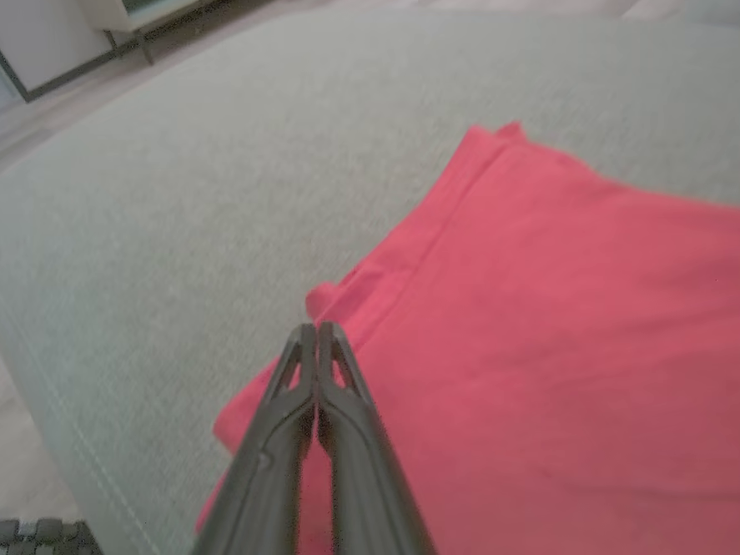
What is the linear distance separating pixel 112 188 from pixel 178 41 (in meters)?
2.012

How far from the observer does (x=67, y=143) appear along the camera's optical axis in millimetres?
351

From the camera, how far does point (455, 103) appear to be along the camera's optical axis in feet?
0.808

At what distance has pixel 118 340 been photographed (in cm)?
18.6

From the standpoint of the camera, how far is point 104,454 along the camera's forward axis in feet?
0.498

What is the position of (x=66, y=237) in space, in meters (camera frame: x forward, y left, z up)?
(0.251, 0.203, 0.028)

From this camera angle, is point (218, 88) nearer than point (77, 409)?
No

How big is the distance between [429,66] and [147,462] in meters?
0.283

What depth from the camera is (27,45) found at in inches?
66.09

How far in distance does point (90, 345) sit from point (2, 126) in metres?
2.148

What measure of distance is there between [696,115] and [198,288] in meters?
0.242

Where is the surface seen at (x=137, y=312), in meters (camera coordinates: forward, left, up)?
(0.194, 0.118, -0.017)

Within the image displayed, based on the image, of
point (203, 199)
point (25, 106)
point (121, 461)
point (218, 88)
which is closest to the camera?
point (121, 461)

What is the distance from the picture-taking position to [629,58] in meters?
0.251

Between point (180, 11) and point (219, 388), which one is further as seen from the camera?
point (180, 11)

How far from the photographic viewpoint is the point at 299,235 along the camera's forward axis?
199mm

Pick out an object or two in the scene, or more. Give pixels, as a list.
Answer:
- garment (570, 320)

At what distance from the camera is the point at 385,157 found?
224mm
